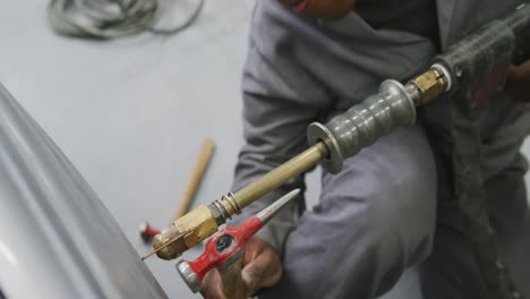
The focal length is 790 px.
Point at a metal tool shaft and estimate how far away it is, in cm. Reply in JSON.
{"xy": [278, 177], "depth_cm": 82.0}
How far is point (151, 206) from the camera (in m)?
1.66
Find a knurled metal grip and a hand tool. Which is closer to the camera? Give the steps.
Knurled metal grip: at (364, 124), depth ~ 87.4 cm
Hand tool: at (188, 190), depth ~ 166.4 cm
Comparison: 87.4 < 166.4
Answer: knurled metal grip
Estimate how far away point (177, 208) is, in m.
1.65
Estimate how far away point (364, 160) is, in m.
1.15
